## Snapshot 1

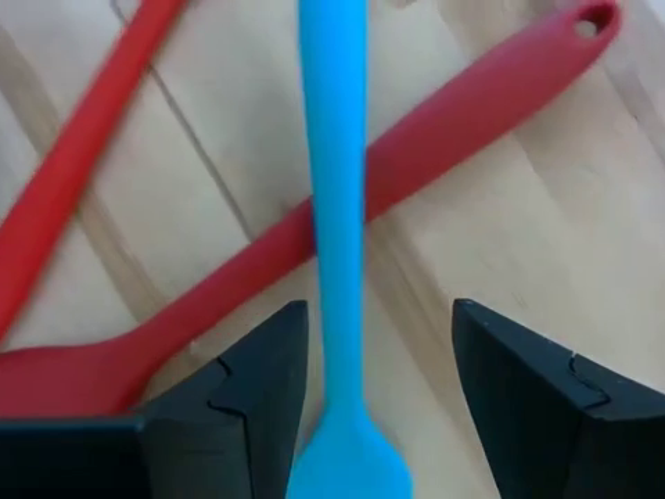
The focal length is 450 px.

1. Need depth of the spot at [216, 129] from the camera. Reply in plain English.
The camera is 0.14 metres from the spot at [216, 129].
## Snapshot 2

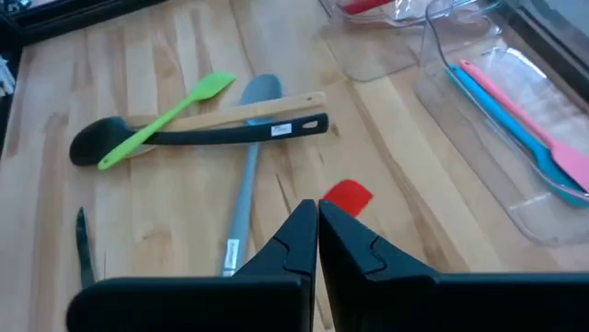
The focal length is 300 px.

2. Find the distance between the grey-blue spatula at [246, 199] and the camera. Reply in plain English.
0.32 metres.
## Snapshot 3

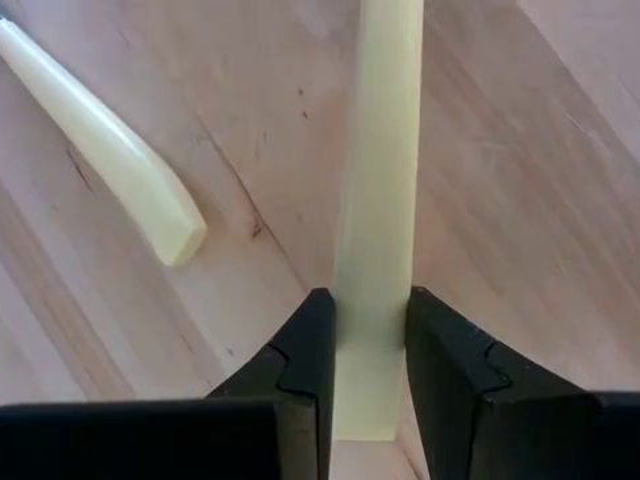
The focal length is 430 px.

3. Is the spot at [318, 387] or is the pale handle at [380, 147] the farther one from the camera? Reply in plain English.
Looks like the pale handle at [380, 147].
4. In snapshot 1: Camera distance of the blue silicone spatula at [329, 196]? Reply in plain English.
Roughly 0.11 metres from the viewpoint.
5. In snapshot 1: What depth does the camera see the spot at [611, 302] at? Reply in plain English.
The spot at [611, 302] sits about 0.14 metres away.
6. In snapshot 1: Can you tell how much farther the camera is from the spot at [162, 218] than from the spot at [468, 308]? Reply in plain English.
Looks like 0.04 metres.
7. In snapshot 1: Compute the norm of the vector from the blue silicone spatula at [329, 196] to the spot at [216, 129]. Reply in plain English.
Around 0.05 metres.
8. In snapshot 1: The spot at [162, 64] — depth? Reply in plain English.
Somewhere near 0.14 metres.
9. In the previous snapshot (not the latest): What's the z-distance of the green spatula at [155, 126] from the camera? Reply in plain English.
Around 0.37 metres.
